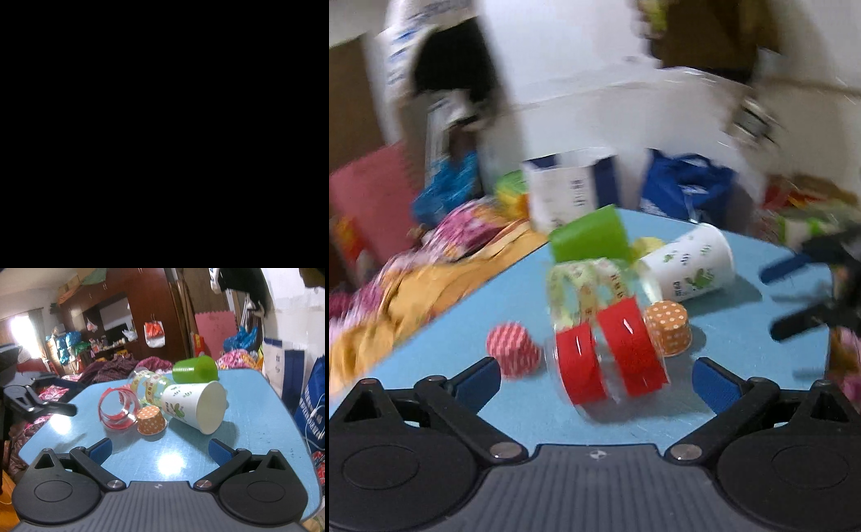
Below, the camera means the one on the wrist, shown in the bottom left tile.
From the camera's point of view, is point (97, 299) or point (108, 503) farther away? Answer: point (97, 299)
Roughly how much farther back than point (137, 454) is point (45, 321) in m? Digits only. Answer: 2.48
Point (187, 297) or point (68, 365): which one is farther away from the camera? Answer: point (68, 365)
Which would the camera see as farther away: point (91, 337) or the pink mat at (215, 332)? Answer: point (91, 337)
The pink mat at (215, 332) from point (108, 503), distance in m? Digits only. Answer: 2.88
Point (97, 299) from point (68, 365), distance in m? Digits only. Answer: 1.60
